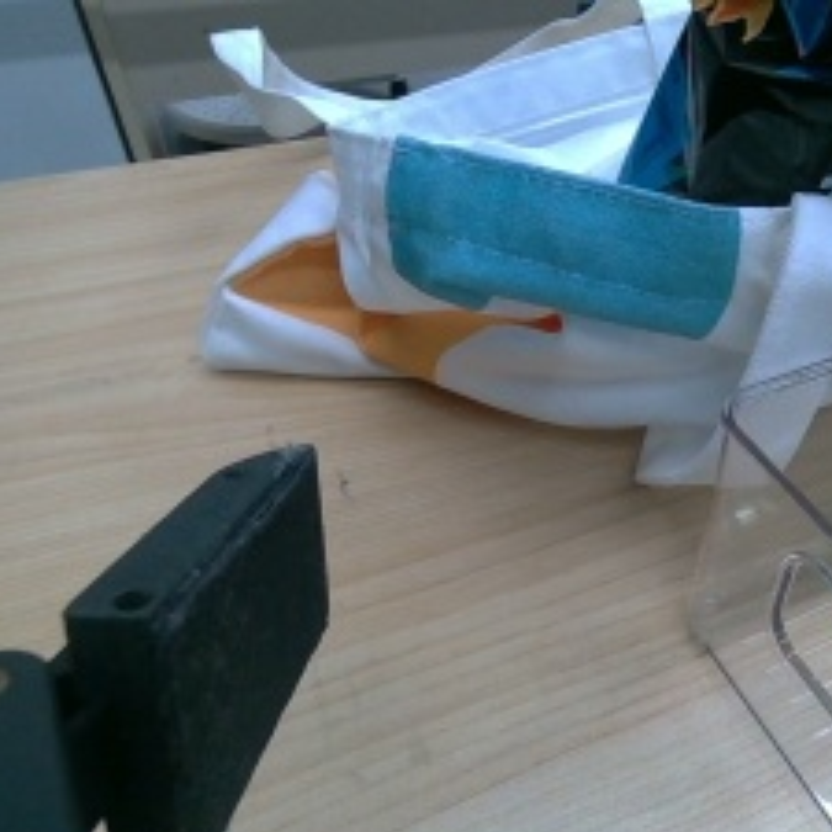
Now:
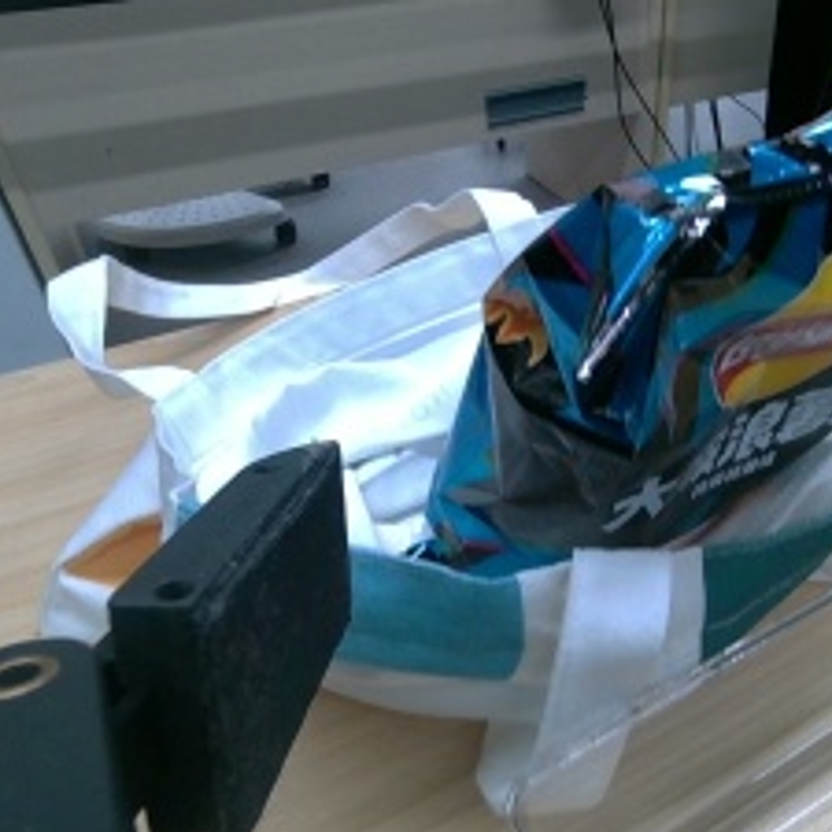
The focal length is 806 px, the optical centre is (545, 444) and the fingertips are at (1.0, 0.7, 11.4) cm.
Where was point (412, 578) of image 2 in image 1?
[631, 206]
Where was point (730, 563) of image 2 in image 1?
out of view
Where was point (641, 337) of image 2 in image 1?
out of view
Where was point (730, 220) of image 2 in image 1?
out of view
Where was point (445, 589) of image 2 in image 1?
[664, 218]
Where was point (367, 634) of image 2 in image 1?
[576, 269]
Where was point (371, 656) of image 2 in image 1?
[573, 296]
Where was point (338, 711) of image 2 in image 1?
[494, 432]
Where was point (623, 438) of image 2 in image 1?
out of view
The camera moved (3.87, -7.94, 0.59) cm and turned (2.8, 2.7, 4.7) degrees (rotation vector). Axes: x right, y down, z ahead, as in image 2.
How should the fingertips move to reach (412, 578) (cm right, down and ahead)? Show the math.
Same point in image 1: (631, 206)
Lens distortion: small
With the camera's turn undone = (631, 206) rotated by (-2.8, -2.7, -4.7) degrees = (574, 244)
Parallax in y = 244 - 578 = -334 px
Pixels from centre = 244 - 444 = -200 px
Depth = (focal length * move down - pixels from centre * move ahead) / parallax = (806 * (-7.94) - (-200) * 0.59) / (-334) = (-6399.64 - (-118)) / (-334) = -6281.64 / (-334) = 18.8 cm
Right of the camera = (x - centre x) * depth / focal length = (412 - 545) * 18.8 / 806 = -3.1 cm
Down from the camera = (y - centre y) * depth / focal length = (578 - 444) * 18.8 / 806 = 3.1 cm
From the fingertips = (right, down, depth) - fingertips = (-3.1, 3.1, 18.8) - (1.0, 0.7, 11.4) = (-4.1, 2.4, 7.4) cm
Between the fingers? no
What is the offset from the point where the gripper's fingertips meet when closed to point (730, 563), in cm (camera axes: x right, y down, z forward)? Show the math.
Same point in image 1: out of view, so can't triangulate
Depth by eye ~ 19.9 cm
Right of the camera = (x - centre x) * depth / focal length = (730 - 545) * 19.9 / 806 = 4.6 cm
Down from the camera = (y - centre y) * depth / focal length = (563 - 444) * 19.9 / 806 = 2.9 cm
From the fingertips = (right, down, depth) - fingertips = (4.6, 2.9, 19.9) - (1.0, 0.7, 11.4) = (3.6, 2.2, 8.5) cm
Between the fingers? no
